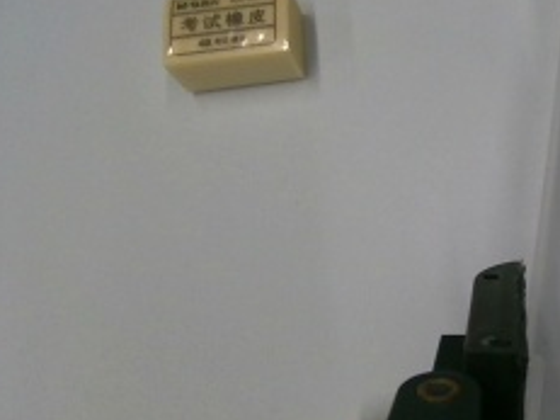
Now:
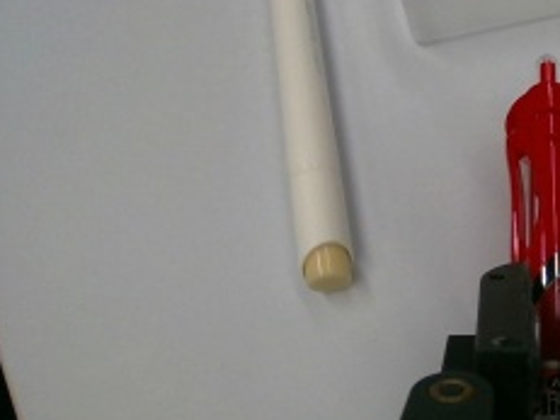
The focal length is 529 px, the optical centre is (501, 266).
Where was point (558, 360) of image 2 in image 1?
moved
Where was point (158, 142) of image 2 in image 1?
out of view
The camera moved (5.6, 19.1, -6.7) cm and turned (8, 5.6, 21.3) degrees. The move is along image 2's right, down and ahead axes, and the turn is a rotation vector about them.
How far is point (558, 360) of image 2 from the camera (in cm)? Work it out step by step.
In image 1: it moved, so can't triangulate
Depth ≈ 9.1 cm
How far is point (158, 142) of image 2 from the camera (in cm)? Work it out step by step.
In image 1: out of view, so can't triangulate
Depth ≈ 14.3 cm
